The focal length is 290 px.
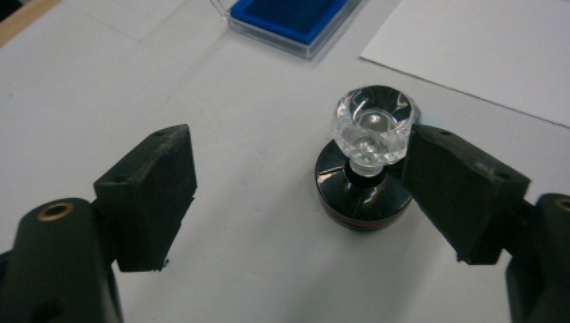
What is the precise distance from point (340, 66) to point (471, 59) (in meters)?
0.089

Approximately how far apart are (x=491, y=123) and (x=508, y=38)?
0.243 ft

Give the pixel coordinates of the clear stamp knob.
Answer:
(373, 124)

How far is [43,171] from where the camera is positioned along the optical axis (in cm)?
22.1

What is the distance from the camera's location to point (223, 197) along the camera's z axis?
185 millimetres

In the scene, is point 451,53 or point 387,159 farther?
point 451,53

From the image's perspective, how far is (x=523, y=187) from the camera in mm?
69

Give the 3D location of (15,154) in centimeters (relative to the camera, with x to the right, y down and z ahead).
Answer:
(-21.9, -0.6, 23.5)

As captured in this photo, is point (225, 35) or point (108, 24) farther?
point (108, 24)

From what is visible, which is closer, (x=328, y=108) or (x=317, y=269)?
(x=317, y=269)

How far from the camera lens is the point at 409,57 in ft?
0.688

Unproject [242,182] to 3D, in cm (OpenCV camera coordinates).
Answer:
(-2.7, 1.3, 18.8)

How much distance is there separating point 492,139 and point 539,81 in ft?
0.179

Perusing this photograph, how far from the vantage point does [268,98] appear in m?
0.215

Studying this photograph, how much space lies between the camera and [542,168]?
0.160 meters

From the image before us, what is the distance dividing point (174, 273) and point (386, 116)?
14.4cm

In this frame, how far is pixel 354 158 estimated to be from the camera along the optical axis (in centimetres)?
11.6

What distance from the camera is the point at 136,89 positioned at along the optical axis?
0.245 m
